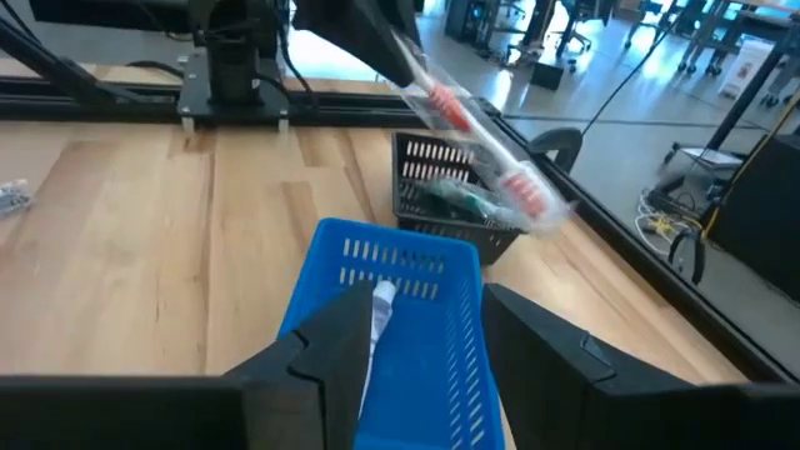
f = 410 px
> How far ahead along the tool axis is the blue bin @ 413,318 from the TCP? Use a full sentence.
The along-axis distance from the fingertips to the blue bin @ 413,318 works out to 6.3 inches.
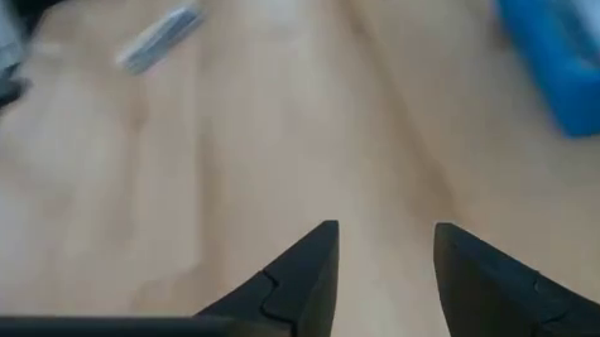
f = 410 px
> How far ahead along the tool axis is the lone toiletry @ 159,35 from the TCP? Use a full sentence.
The along-axis distance from the fingertips to the lone toiletry @ 159,35 works out to 11.1 inches.
